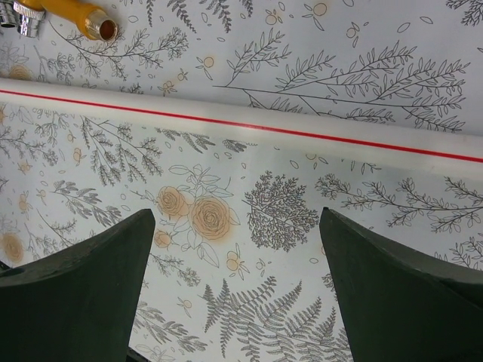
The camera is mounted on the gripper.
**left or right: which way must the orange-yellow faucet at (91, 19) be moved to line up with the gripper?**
Right

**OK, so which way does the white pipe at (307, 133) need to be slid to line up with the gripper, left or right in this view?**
Left

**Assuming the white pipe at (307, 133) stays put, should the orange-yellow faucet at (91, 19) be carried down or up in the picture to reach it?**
Down

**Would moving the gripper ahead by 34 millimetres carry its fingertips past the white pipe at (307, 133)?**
Nope

